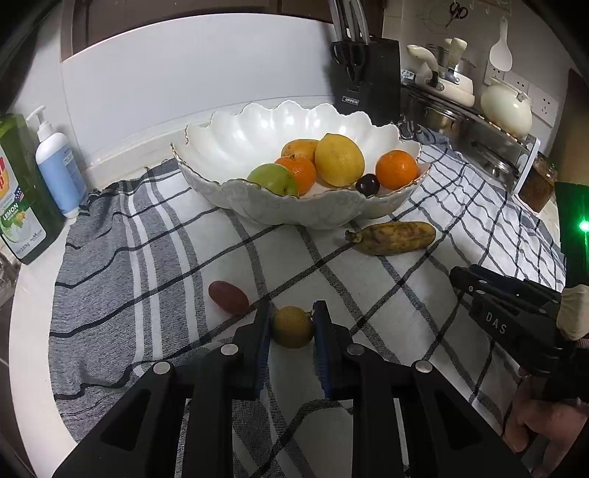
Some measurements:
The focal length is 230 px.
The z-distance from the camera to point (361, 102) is 36.0 centimeters.
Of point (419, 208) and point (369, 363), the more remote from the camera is point (419, 208).
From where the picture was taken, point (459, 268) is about 16.9 centimeters away.
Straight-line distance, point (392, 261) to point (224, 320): 15.1 centimeters.
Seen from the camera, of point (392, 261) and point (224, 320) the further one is point (392, 261).
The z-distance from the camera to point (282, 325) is 10.1 centimeters.
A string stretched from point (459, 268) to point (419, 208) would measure 10.7 centimeters.
